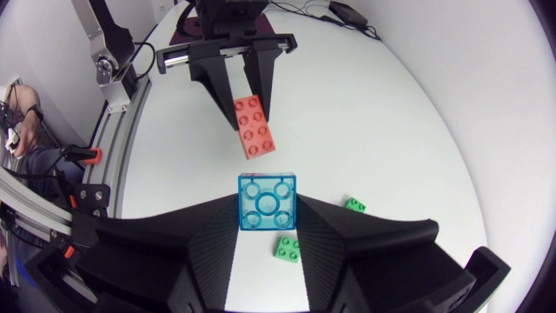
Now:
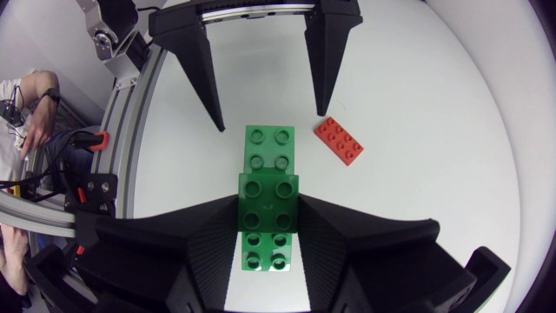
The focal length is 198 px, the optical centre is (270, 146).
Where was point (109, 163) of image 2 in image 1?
[102, 176]
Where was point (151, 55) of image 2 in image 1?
[140, 87]
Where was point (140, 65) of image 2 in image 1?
[130, 94]
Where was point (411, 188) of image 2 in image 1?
[357, 196]
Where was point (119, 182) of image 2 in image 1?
[111, 192]
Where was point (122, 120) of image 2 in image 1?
[113, 140]
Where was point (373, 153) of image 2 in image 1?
[322, 171]
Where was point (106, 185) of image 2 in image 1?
[99, 194]
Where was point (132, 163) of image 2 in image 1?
[121, 178]
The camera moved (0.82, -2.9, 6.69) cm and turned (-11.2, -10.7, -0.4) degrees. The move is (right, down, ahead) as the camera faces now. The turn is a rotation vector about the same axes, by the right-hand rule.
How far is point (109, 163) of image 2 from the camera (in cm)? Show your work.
Match in image 1: (102, 176)
Lens distortion: too large to triangulate
Depth ≈ 21.5 cm
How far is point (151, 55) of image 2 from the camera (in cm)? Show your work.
Match in image 1: (140, 87)
Lens distortion: too large to triangulate
Depth ≈ 29.3 cm
